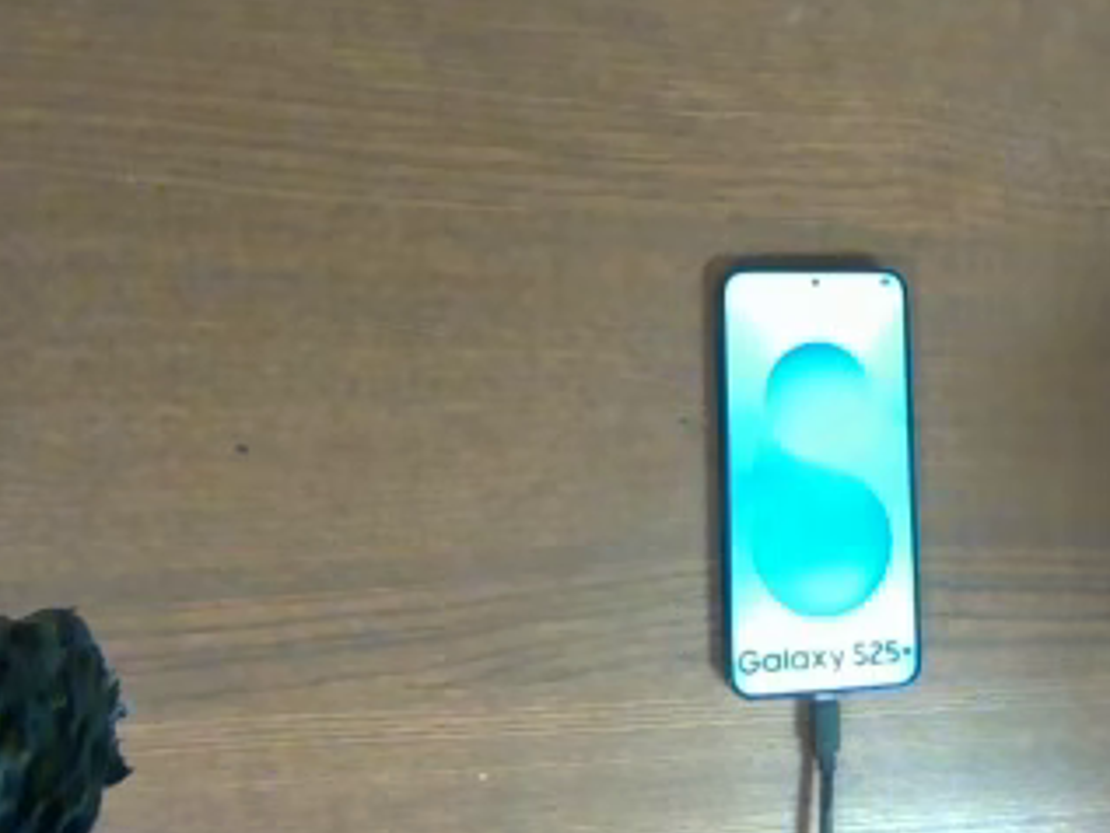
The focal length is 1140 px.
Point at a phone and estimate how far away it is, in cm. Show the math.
Location: (814, 330)
Opposite edges: (811, 272), (824, 692)
Span in the image = √((824 - 811)² + (692 - 272)²) = 420 px
Physical span ≈ 15.6 cm
Distance from the camera = focal length × physical span / span in the image = 1140 × 15.6 / 420 = 42.3 cm
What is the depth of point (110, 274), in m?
0.384
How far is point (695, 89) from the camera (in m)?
0.443
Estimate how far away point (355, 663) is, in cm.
38.9
